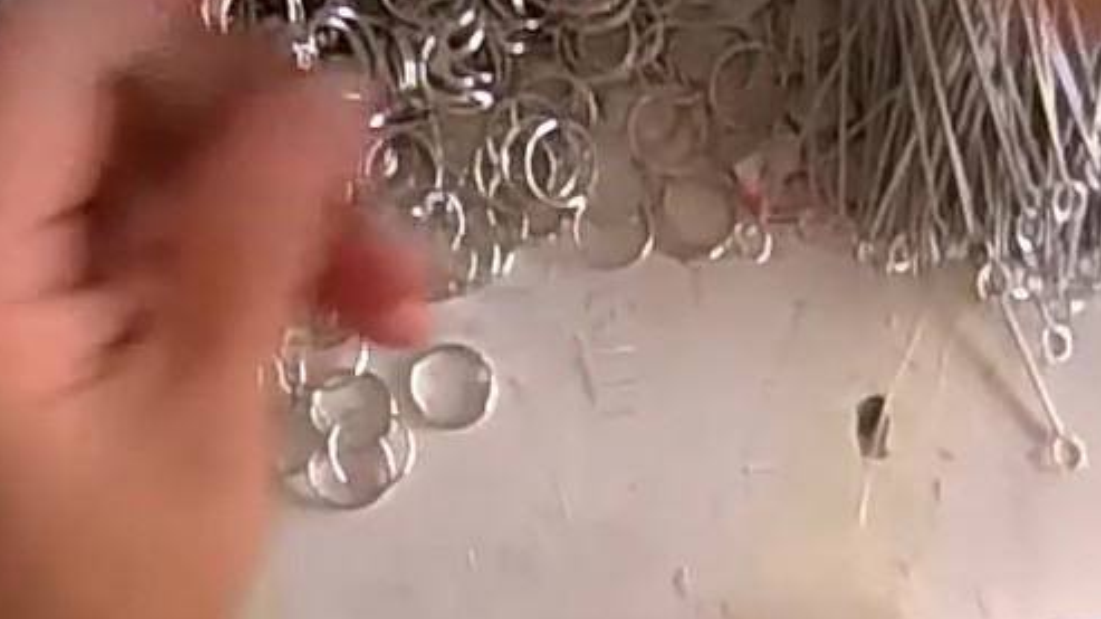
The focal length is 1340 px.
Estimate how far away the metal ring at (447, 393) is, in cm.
39.1
